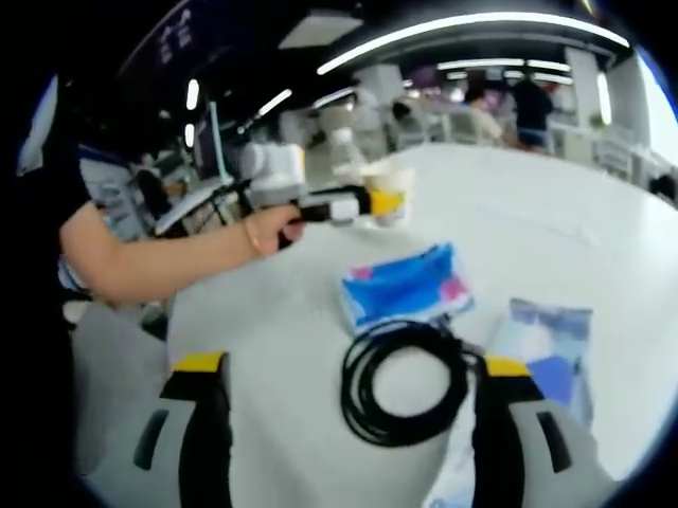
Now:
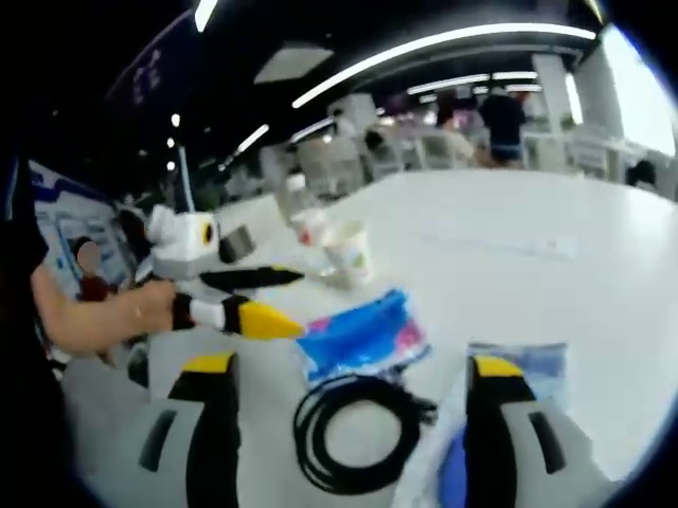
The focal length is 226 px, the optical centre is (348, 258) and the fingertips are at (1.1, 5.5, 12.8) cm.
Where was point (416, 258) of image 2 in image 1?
[454, 221]
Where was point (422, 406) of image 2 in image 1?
[471, 353]
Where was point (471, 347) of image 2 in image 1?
[513, 303]
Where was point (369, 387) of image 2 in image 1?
[418, 334]
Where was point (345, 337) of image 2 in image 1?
[392, 285]
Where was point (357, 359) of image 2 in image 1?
[404, 307]
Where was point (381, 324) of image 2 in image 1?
[426, 275]
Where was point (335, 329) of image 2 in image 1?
[380, 277]
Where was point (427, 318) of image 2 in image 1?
[470, 274]
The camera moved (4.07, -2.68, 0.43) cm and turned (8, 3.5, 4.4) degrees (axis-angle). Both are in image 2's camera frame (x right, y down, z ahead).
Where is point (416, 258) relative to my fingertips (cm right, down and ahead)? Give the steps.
In image 1: (454, 221)
Lens distortion: too large to triangulate
Estimated depth ≈ 35.6 cm
Right of the camera ≈ 11.1 cm
Down from the camera ≈ 0.1 cm
From the fingertips = (right, down, depth) - fingertips = (11.1, 0.1, 35.6) - (1.1, 5.5, 12.8) = (10.0, -5.4, 22.8) cm
Between the fingers? no
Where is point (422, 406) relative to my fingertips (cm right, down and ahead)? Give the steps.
In image 1: (471, 353)
Lens distortion: too large to triangulate
Estimated depth ≈ 14.2 cm
Right of the camera ≈ 5.8 cm
Down from the camera ≈ 11.7 cm
From the fingertips = (right, down, depth) - fingertips = (5.8, 11.7, 14.2) - (1.1, 5.5, 12.8) = (4.7, 6.2, 1.4) cm
Between the fingers? no
